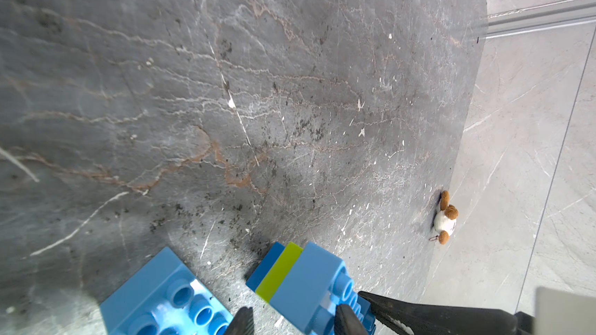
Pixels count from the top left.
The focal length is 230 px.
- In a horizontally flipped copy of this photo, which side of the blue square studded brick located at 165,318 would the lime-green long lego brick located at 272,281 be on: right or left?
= left
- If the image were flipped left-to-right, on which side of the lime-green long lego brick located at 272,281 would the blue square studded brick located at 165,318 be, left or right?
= right
